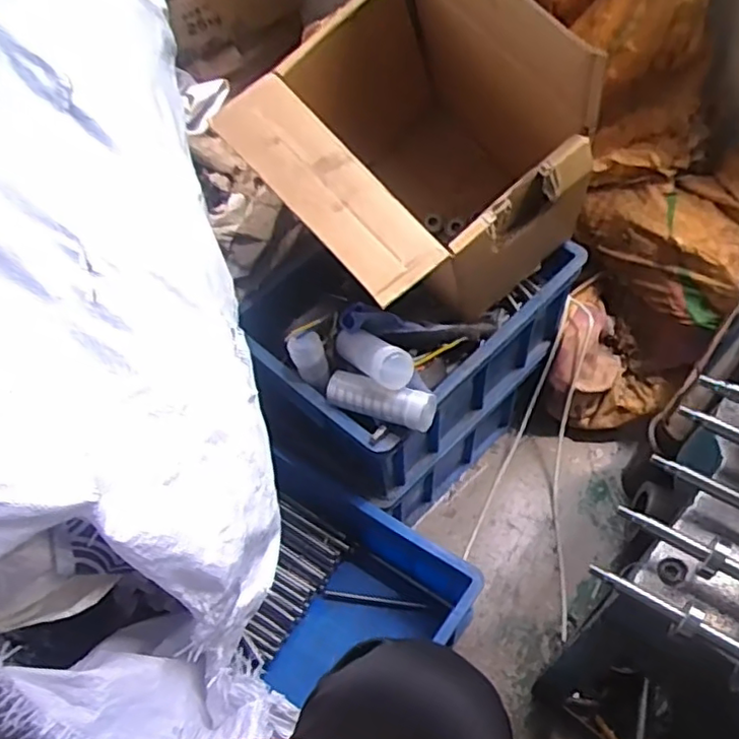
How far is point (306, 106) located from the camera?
816mm

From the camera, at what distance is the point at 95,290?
60.8 cm

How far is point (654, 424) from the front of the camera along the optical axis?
2.872 ft

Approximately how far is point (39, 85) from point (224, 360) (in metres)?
0.315

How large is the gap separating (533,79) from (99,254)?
18.83 inches

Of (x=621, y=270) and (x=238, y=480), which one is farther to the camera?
(x=621, y=270)

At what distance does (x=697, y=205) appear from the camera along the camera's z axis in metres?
0.931

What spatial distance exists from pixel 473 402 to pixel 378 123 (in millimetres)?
384

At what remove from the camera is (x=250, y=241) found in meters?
0.913

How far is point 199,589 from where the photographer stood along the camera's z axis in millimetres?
550

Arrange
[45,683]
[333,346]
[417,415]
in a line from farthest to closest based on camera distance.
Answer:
[333,346], [417,415], [45,683]

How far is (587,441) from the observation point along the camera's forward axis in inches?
40.72

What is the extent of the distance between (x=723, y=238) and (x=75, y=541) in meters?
0.861

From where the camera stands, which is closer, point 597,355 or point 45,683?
point 45,683

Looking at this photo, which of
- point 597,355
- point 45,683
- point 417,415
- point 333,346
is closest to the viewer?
point 45,683

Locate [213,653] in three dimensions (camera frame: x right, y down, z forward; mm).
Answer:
(-154, 281, 589)

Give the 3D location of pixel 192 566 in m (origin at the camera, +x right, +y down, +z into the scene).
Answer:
(-0.155, 0.174, 0.536)

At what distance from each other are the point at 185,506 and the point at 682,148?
84.2 cm

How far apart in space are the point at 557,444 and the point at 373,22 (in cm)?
62.0

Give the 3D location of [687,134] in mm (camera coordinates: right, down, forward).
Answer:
(446, -314, 967)

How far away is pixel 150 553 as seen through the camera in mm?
511

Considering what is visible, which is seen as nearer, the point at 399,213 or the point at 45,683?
the point at 45,683

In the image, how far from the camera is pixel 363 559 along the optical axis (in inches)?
35.35
